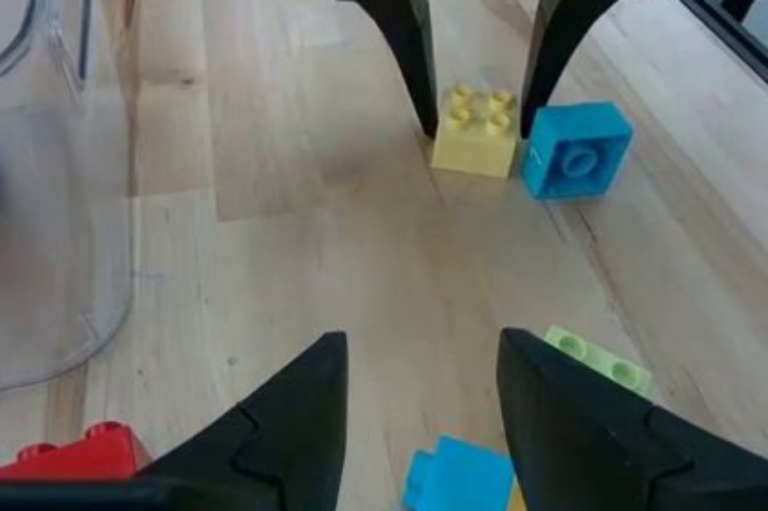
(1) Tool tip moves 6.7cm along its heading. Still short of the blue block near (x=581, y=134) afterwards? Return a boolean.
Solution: true
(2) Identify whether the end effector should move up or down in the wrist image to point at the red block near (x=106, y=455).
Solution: down
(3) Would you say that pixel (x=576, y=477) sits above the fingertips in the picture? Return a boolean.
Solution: false
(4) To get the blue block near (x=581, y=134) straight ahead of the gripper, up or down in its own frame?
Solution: up
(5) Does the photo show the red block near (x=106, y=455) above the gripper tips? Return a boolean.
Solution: false
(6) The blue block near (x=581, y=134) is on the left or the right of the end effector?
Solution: right
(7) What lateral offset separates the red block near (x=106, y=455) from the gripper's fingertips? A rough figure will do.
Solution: 7cm to the left
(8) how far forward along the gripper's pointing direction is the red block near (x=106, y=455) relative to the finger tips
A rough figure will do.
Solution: 2cm
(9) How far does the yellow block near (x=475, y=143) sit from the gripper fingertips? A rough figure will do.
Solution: 14cm
